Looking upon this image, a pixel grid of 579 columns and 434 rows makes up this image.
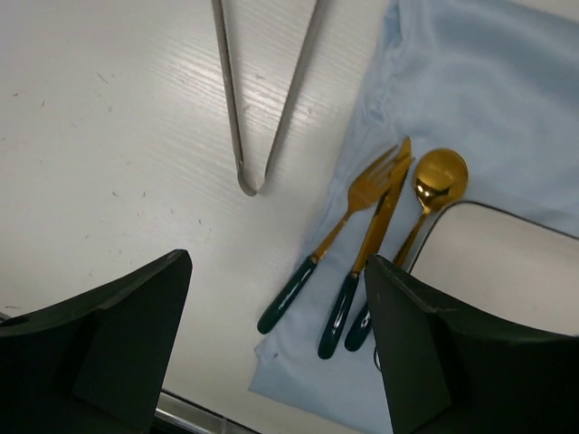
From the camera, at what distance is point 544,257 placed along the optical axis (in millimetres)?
256

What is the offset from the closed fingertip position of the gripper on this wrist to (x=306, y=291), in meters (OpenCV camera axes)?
(0.020, 0.043, 0.149)

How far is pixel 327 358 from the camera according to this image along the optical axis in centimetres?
30.8

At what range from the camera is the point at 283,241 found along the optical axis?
0.294 metres

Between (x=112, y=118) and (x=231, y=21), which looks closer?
(x=231, y=21)

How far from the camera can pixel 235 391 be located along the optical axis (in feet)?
1.089

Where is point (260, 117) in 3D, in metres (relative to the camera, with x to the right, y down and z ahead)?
(-0.023, -0.079, 0.273)

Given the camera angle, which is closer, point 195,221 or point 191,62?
point 191,62

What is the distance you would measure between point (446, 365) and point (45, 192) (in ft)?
1.113

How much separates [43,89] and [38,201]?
94 mm

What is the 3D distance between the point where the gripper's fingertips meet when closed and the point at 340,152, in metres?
0.146

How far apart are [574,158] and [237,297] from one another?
11.09 inches

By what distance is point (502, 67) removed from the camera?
0.242 metres

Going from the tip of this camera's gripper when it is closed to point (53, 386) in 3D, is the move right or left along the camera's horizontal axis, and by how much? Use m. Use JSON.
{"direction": "left", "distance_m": 0.039}

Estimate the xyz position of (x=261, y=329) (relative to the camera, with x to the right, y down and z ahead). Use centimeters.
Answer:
(-2.4, 9.4, 30.4)

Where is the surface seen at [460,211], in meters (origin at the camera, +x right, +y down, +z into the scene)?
(0.120, -0.006, 0.248)

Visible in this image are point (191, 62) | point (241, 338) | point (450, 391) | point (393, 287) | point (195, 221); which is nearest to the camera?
point (450, 391)

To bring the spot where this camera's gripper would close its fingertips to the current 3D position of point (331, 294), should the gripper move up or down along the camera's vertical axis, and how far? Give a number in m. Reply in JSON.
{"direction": "down", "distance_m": 0.045}

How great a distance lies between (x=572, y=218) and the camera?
265 mm

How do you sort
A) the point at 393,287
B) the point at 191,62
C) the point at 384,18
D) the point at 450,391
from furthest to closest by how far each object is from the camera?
1. the point at 191,62
2. the point at 384,18
3. the point at 393,287
4. the point at 450,391

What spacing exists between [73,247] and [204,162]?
0.474ft

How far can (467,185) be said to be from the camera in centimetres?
26.9

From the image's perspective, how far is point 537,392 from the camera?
0.050 m

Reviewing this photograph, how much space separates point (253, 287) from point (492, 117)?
0.745 feet

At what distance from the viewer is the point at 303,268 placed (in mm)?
289

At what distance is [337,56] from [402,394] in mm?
232
